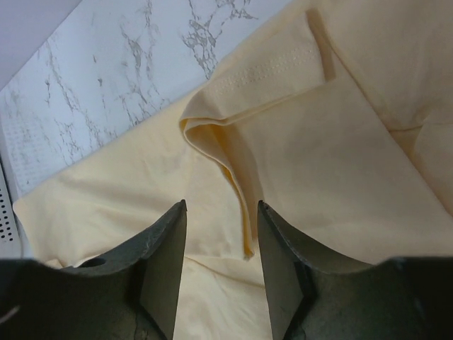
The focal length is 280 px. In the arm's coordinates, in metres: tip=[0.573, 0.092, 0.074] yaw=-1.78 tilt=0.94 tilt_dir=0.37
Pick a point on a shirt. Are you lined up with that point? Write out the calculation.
Shirt: pixel (233, 178)
Going straight down, the gripper lands at: (269, 192)
Gap right in the picture ~ -0.020 m
Gap up in the picture ~ 0.010 m
Picture right, in the arm's axes = (cos(yaw), sin(yaw)) = (cos(-1.78), sin(-1.78)) = (-0.208, -0.978)
Picture up, in the arm's axes = (-sin(yaw), cos(yaw)) = (0.978, -0.208)
Move = gap right * picture right + gap up * picture up = -0.020 * (-0.208, -0.978) + 0.010 * (0.978, -0.208) = (0.014, 0.017) m
Target = tip + move = (0.573, 0.092) + (0.014, 0.017) = (0.587, 0.109) m
Distance to move = sqrt(0.014**2 + 0.017**2) = 0.022 m
Lined up (within 0.02 m)? 0.022 >= 0.02, so no
